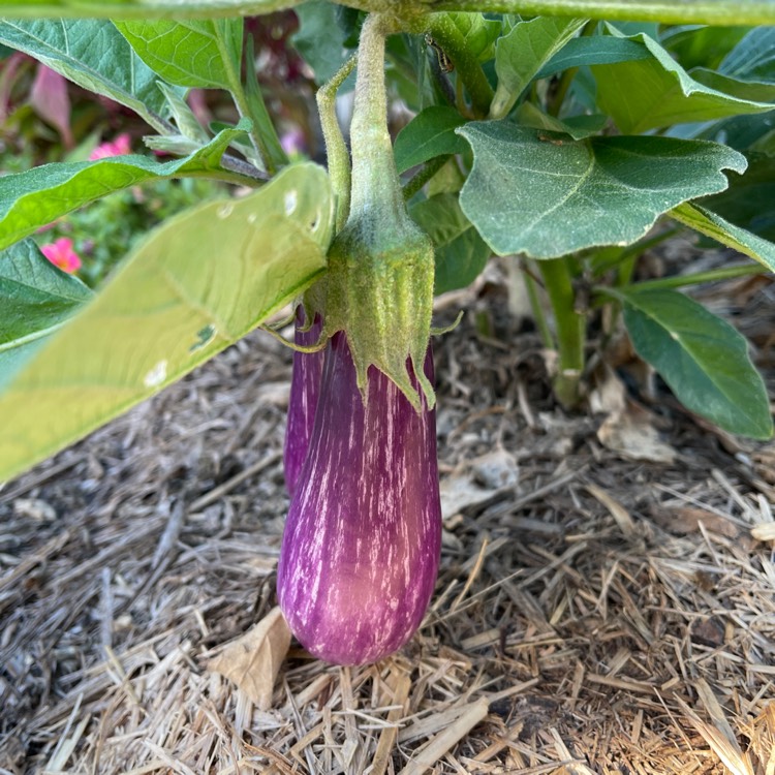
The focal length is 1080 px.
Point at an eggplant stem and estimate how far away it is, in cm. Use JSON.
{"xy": [336, 141], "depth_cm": 34.3}
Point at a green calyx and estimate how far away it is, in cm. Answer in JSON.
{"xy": [380, 247], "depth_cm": 32.1}
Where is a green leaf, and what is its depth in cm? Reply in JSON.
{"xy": [581, 185], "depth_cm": 33.9}
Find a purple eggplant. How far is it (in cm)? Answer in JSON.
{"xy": [361, 519], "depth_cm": 37.3}
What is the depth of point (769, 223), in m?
0.500
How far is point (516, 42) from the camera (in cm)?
35.3
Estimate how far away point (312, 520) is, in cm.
38.0
